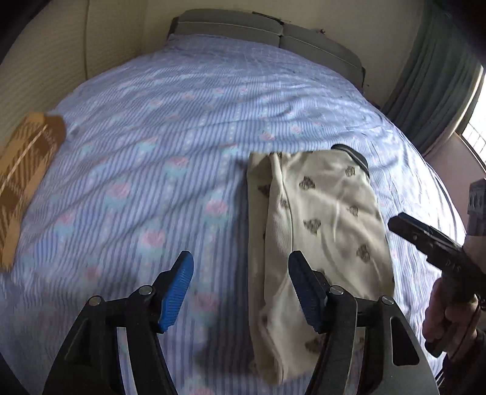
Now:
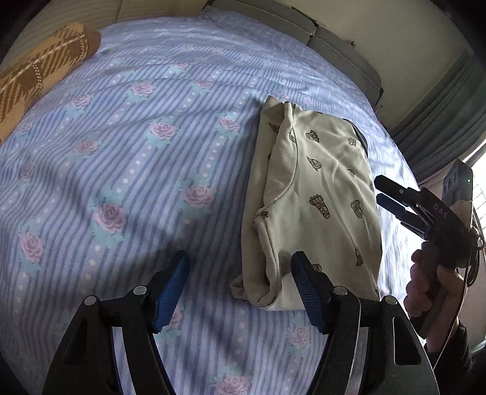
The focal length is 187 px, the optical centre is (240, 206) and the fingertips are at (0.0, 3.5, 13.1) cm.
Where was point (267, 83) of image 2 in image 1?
[246, 127]
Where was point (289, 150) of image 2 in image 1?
[282, 226]
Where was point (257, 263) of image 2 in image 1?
[266, 359]
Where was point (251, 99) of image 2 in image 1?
[233, 161]
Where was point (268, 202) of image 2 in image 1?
[267, 302]
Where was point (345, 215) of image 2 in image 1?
[351, 270]
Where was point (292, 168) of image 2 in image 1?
[288, 249]
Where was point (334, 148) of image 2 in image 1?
[333, 189]
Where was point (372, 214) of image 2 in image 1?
[381, 253]
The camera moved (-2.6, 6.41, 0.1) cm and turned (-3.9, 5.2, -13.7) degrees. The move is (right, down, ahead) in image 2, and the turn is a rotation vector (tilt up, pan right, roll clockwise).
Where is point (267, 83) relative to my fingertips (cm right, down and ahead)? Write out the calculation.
Same point in image 1: (246, 127)
Lens distortion: too large to triangulate
Depth by eye ≈ 25.1 cm
Right of the camera ≈ 4.2 cm
Down from the camera ≈ -19.8 cm
From the fingertips = (right, down, depth) - fingertips = (4.2, -19.8, 25.1) - (0.0, 3.5, 13.1) = (4.2, -23.3, 12.0) cm
If I closed now, would that point be between the fingertips? no
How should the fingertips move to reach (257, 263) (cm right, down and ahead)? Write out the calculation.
Same point in image 1: (266, 359)
Lens distortion: too large to triangulate
Depth by eye ≈ 11.3 cm
Right of the camera ≈ 1.1 cm
Down from the camera ≈ 3.6 cm
From the fingertips = (right, down, depth) - fingertips = (1.1, 3.6, 11.3) - (0.0, 3.5, 13.1) = (1.1, 0.1, -1.8) cm
If I closed now, would that point be between the fingertips? yes
